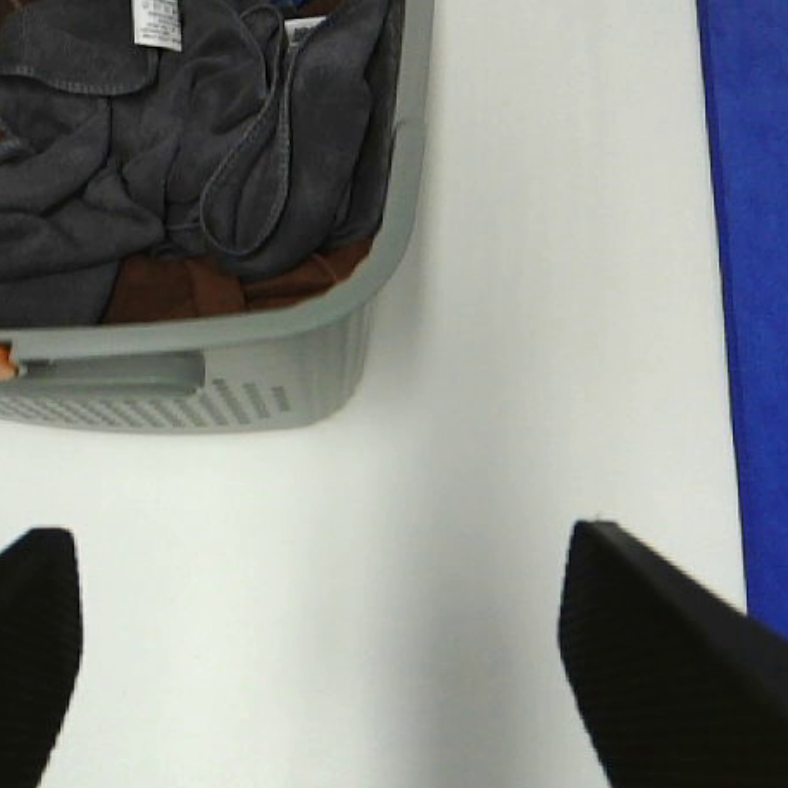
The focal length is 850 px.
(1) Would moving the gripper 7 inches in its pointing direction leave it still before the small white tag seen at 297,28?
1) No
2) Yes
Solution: 2
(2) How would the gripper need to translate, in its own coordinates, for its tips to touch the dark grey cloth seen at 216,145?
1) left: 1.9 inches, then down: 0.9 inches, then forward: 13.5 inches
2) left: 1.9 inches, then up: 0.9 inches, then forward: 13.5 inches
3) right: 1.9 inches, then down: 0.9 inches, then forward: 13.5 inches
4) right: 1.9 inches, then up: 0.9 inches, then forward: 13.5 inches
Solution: 2
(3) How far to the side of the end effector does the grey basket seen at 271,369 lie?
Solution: left: 0.6 inches
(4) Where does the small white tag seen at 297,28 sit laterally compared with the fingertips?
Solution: left: 0.2 inches
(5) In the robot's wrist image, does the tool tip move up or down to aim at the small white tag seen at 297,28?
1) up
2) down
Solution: 1
